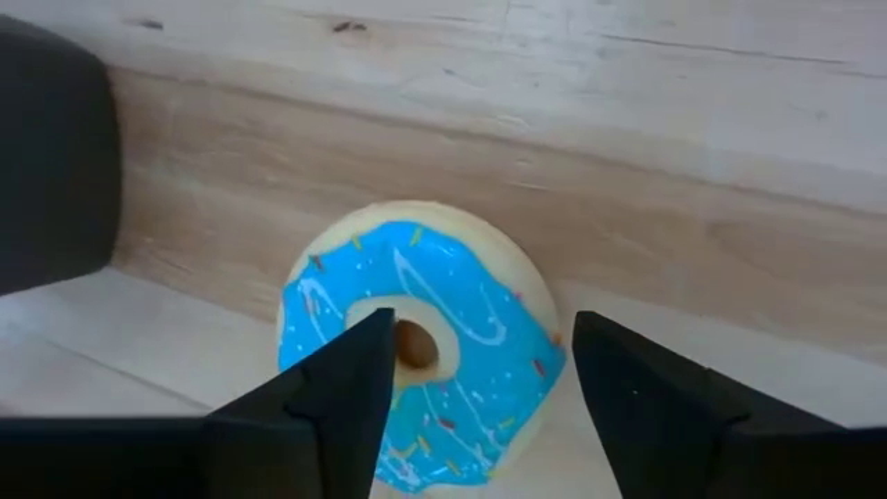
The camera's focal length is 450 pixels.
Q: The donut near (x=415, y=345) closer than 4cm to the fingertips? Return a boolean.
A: True
